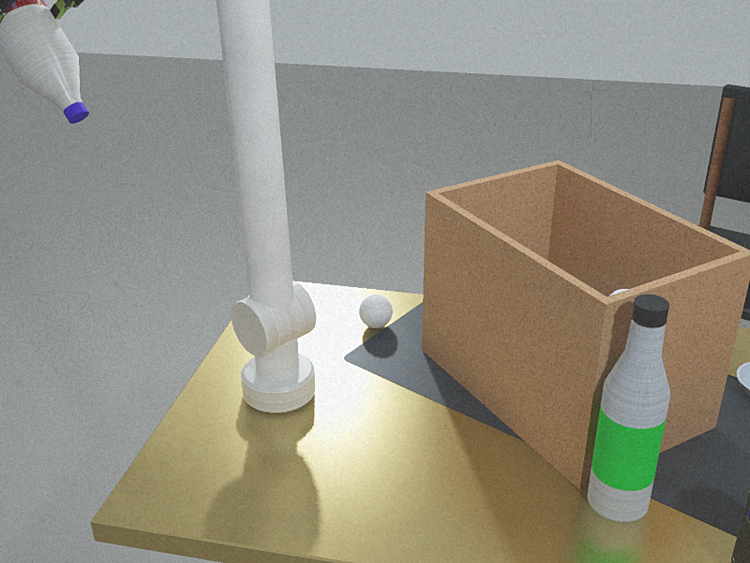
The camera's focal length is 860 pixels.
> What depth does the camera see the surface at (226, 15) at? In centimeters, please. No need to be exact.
The image puts the surface at (226, 15) at a depth of 81 centimeters.
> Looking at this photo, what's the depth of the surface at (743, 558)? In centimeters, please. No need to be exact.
The surface at (743, 558) sits 76 centimeters from the camera.
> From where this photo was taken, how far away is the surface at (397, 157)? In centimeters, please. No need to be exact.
The depth at the surface at (397, 157) is 413 centimeters.
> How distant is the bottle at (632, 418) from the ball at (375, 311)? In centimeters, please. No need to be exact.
As the crow flies, the ball at (375, 311) to the bottle at (632, 418) is 43 centimeters.
